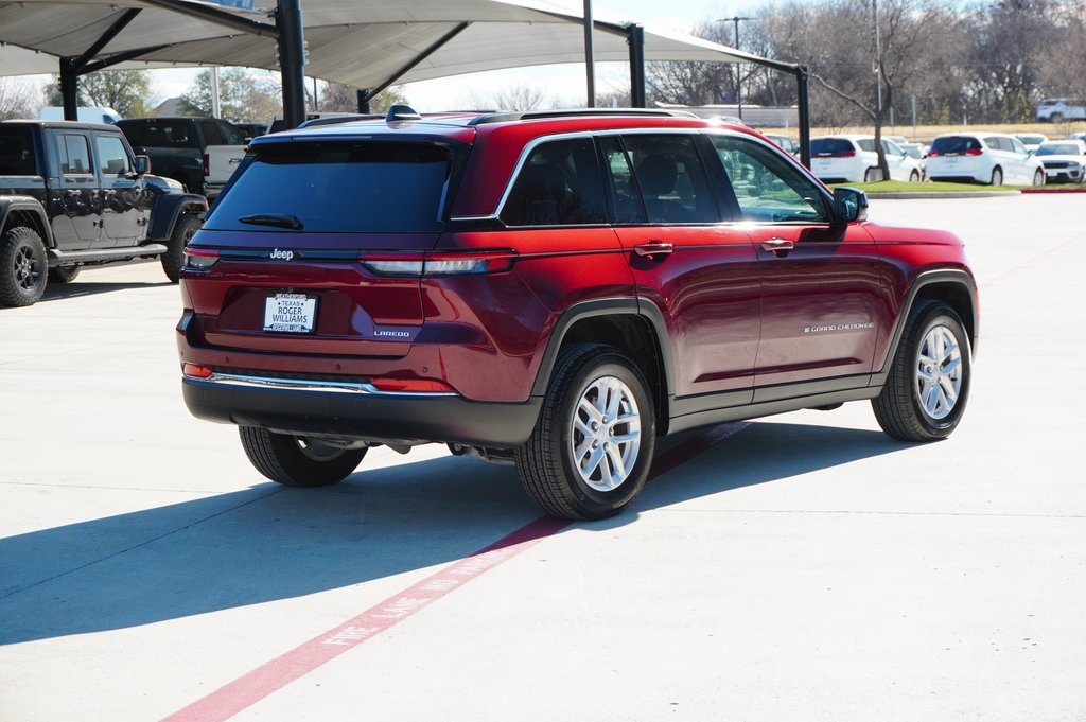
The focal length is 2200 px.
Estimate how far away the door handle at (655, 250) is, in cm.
974.8
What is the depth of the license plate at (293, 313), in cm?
940.1
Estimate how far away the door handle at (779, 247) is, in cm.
1052.6
